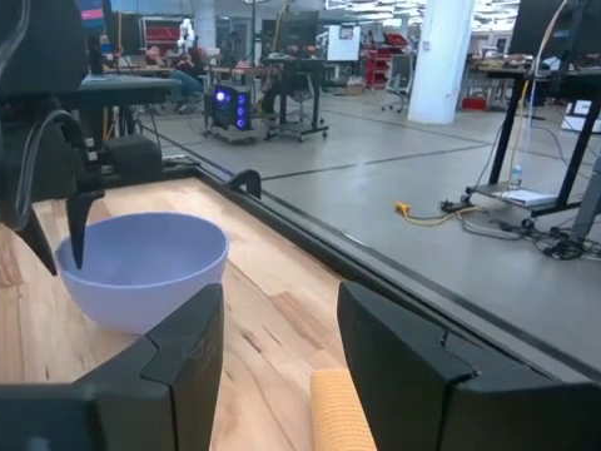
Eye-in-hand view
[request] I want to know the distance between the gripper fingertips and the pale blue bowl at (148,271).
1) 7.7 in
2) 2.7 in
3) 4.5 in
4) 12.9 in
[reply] 4
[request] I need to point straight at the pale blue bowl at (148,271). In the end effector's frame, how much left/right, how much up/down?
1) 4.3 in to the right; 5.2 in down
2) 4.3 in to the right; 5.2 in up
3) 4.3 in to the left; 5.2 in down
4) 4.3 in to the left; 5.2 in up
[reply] 3
